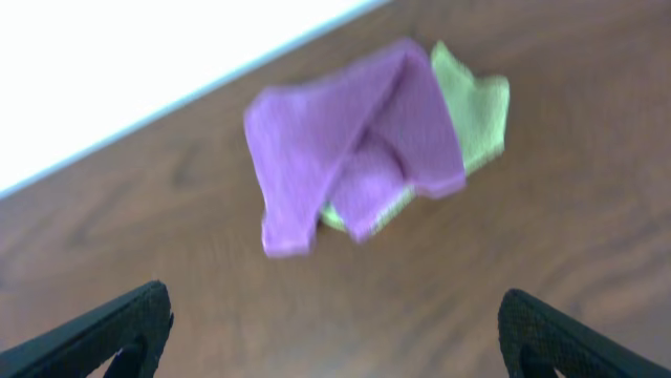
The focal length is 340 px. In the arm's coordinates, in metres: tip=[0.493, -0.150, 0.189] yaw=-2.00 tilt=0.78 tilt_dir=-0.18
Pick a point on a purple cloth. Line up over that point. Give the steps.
Purple cloth: at (352, 138)
Going straight down, the gripper lands at: (392, 305)
Gap right in the picture ≈ -0.020 m
Gap up in the picture ≈ 0.122 m
Picture right, in the arm's axes = (cos(yaw), sin(yaw)) = (cos(-2.00), sin(-2.00)) = (-0.416, -0.909)
Picture up, in the arm's axes = (-sin(yaw), cos(yaw)) = (0.909, -0.416)
Move = gap right * picture right + gap up * picture up = -0.020 * (-0.416, -0.909) + 0.122 * (0.909, -0.416) = (0.119, -0.033) m
New position = tip + move = (0.493, -0.150) + (0.119, -0.033) = (0.612, -0.183) m
Length of the move = sqrt(0.119^2 + (-0.033)^2) = 0.123 m
Lined up before moving (within 0.02 m)? 0.123 >= 0.02, so no
